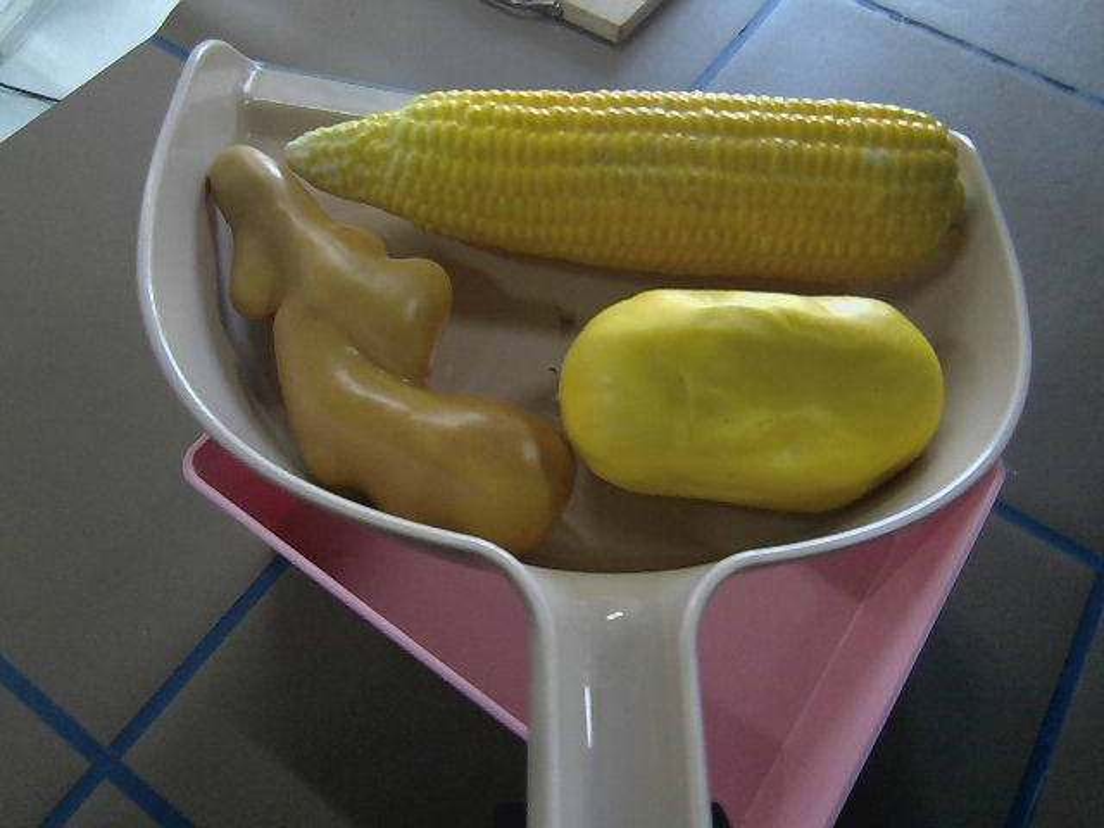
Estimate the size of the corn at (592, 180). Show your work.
Actual size ≈ 18.0 cm
Endpoints: (293, 169), (963, 194)
Size in pixels = √((963 - 293)² + (194 - 169)²) = 670 px
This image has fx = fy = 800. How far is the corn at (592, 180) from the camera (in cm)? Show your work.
Depth = focal length × actual size / size in pixels = 800 × 18.0 / 670 = 21.5 cm
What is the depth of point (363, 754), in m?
0.412
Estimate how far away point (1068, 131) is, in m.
0.633
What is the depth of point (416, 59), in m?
0.653
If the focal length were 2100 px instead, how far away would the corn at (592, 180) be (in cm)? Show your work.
Depth = focal length × actual size / size in pixels = 2100 × 18.0 / 670 = 56.4 cm
